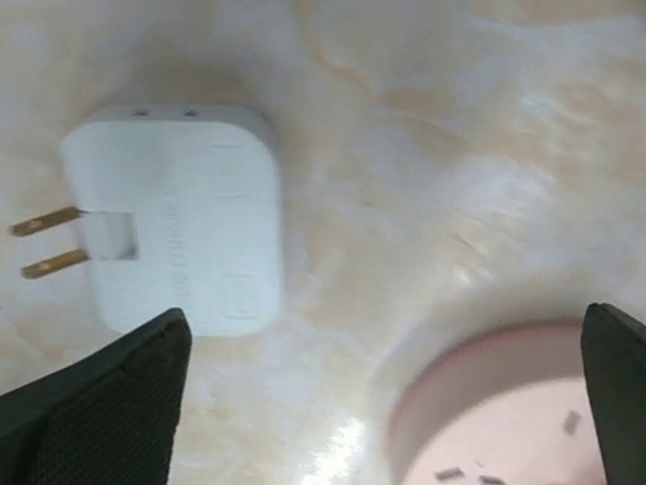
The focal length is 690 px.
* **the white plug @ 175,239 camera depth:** 189 mm
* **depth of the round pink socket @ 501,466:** 207 mm
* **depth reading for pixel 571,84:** 182 mm
